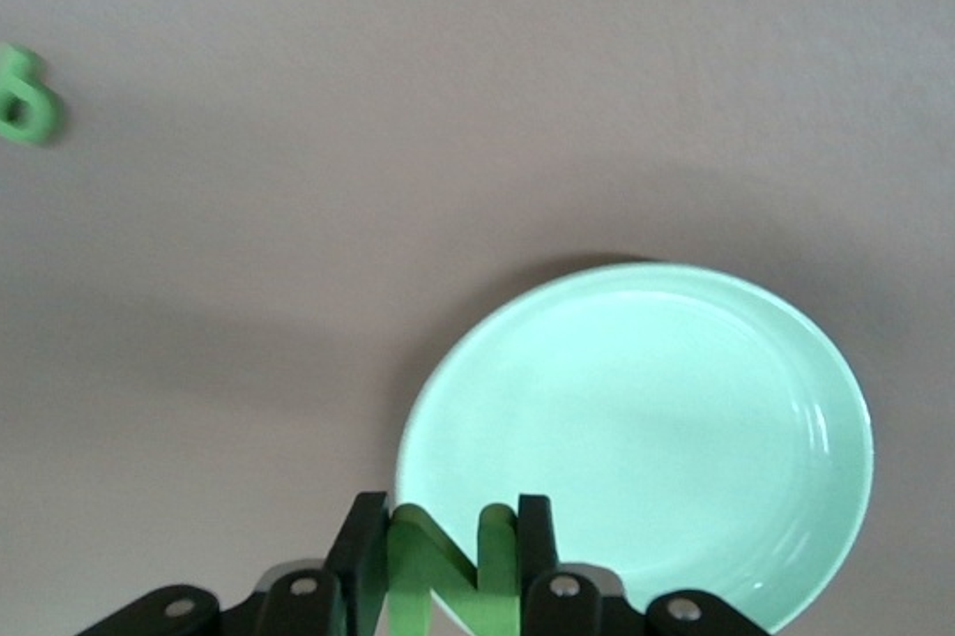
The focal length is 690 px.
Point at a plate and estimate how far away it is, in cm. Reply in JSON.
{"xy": [687, 416], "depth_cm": 30.2}
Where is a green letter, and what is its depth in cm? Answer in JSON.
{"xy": [427, 560], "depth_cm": 14.9}
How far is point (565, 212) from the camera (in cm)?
28.0
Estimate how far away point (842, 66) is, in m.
0.265
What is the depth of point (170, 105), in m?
0.266
